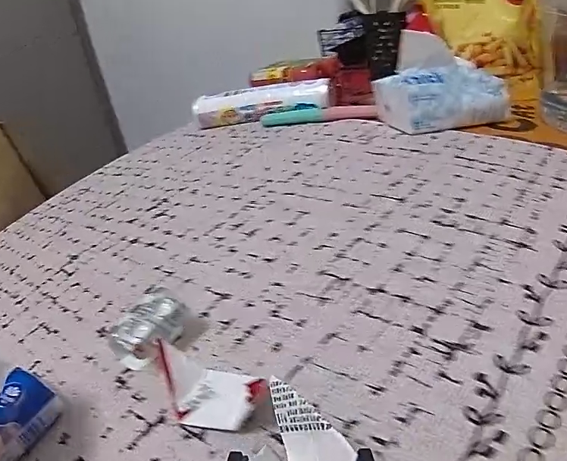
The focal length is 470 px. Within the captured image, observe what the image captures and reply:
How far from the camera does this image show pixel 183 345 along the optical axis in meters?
0.258

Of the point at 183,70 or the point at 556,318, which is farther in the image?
the point at 183,70

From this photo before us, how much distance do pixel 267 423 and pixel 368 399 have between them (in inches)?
1.88

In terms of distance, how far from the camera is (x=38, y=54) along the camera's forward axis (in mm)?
1619

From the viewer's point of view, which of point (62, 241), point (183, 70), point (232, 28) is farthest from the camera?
point (183, 70)

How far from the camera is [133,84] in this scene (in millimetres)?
1742

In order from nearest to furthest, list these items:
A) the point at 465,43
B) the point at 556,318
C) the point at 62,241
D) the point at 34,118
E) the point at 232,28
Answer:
the point at 556,318 < the point at 62,241 < the point at 465,43 < the point at 232,28 < the point at 34,118

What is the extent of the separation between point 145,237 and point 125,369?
0.554ft

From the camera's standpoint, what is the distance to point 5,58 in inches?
59.55

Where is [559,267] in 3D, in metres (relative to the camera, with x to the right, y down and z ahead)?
(0.171, 0.014, 0.255)

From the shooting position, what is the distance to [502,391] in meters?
0.185

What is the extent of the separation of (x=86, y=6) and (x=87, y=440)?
196.0cm

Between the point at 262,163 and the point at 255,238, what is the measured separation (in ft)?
0.539

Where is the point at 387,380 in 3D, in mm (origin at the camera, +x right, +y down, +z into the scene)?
(49, 69, 205)

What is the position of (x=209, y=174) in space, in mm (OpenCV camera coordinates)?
(-79, -63, 502)

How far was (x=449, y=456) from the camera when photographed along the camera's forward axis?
16.3 centimetres

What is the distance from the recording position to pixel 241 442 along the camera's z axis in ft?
0.621

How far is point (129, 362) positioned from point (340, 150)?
0.320 m

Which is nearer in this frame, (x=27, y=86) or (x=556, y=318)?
(x=556, y=318)

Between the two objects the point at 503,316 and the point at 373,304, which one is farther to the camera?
the point at 373,304

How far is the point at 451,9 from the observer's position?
58.6 centimetres

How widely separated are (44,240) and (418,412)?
43.3 centimetres

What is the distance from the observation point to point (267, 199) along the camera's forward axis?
1.339ft
